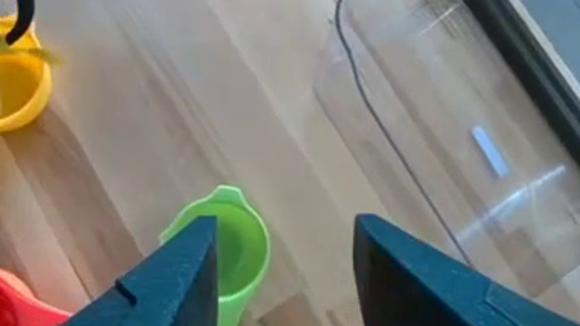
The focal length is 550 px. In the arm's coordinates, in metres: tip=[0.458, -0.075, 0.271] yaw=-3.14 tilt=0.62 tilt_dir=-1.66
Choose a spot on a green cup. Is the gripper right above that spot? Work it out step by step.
Green cup: at (242, 242)
Where the gripper would land: (230, 272)
Gap right in the picture ≈ 0.007 m
Gap up in the picture ≈ 0.018 m
Picture right, in the arm's axes = (cos(yaw), sin(yaw)) = (cos(-3.14), sin(-3.14)) = (-1.000, -0.002)
Picture up, in the arm's axes = (-sin(yaw), cos(yaw)) = (0.002, -1.000)
Move = gap right * picture right + gap up * picture up = 0.007 * (-1.000, -0.002) + 0.018 * (0.002, -1.000) = (-0.007, -0.018) m
Goal = tip + move = (0.458, -0.075) + (-0.007, -0.018) = (0.451, -0.093) m
Length of the move = sqrt((-0.007)^2 + (-0.018)^2) = 0.019 m
Lined up (within 0.02 m)? 0.019 < 0.02, so yes
